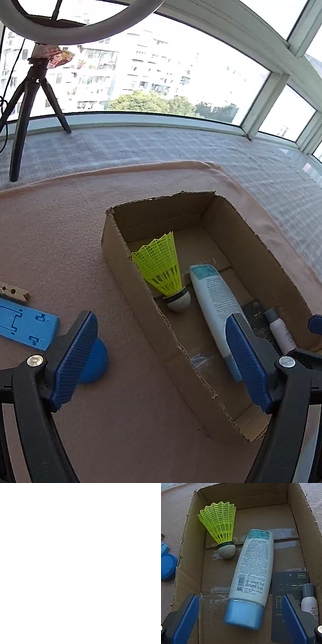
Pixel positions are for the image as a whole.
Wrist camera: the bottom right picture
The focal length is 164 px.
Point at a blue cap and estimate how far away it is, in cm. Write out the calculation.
Location: (243, 614)
Opposite edges: (226, 609), (262, 617)
Size in the image = sqrt((262 - 226)**2 + (617 - 609)**2) = 37 px
True size ~ 4.2 cm
Distance from the camera = focal length * true size / size in the image = 164 * 4.2 / 37 = 18.6 cm
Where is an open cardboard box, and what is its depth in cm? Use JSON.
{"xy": [185, 556], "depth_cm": 21.3}
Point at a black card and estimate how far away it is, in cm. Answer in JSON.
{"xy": [289, 585], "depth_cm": 20.8}
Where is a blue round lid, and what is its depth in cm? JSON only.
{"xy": [164, 568], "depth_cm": 26.2}
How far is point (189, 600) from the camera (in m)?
0.103
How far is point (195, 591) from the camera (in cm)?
22.0
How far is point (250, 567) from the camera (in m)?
0.205
